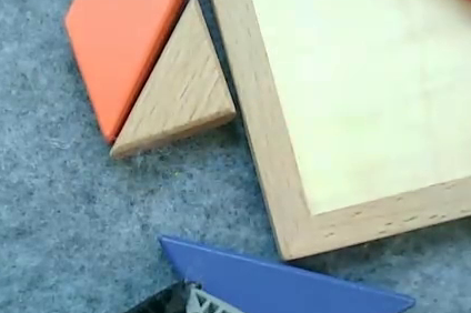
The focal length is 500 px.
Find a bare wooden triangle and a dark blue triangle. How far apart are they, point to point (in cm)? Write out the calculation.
Bare wooden triangle: at (178, 96), depth ≈ 12.7 cm
Dark blue triangle: at (296, 301), depth ≈ 12.1 cm
Offset across the image ≈ 5.9 cm
Depth offset = 12.7 - 12.1 = 0.6 cm
Straight-line distance = sqrt(offset across the image^2 + depth offset^2) = sqrt(5.9^2 + 0.6^2) = 5.9 cm
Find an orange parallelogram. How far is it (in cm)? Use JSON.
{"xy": [127, 28], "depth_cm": 12.9}
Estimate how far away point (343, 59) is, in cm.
13.2
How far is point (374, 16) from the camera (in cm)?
13.3
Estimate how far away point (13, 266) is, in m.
0.134
